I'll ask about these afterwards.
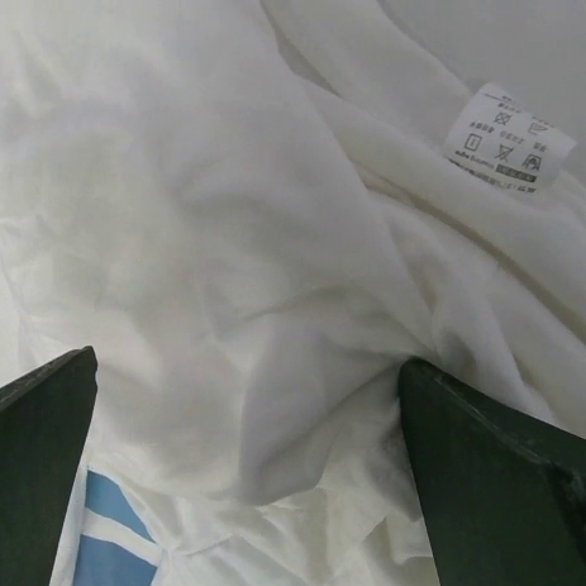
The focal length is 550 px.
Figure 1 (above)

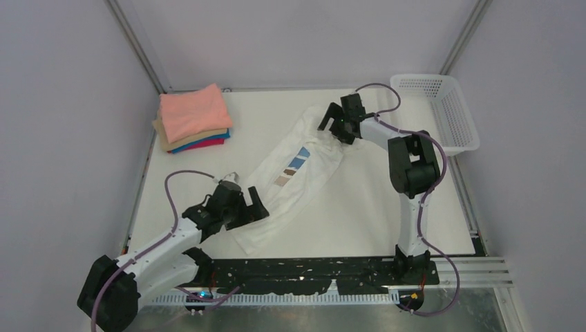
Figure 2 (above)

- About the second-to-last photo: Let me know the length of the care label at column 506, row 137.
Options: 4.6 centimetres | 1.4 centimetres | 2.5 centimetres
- 2.5 centimetres
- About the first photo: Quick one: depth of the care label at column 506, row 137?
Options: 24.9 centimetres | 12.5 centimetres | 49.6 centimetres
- 12.5 centimetres
